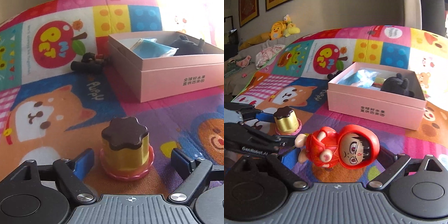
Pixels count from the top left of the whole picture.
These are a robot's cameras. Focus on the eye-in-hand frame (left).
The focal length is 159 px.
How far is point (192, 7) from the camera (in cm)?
43.5
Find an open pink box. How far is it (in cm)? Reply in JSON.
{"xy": [183, 74], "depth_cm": 23.2}
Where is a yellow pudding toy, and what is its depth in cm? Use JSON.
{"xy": [125, 150], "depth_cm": 12.3}
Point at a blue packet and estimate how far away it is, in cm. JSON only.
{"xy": [152, 48], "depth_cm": 24.1}
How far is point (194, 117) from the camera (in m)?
0.210
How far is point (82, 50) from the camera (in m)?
0.362
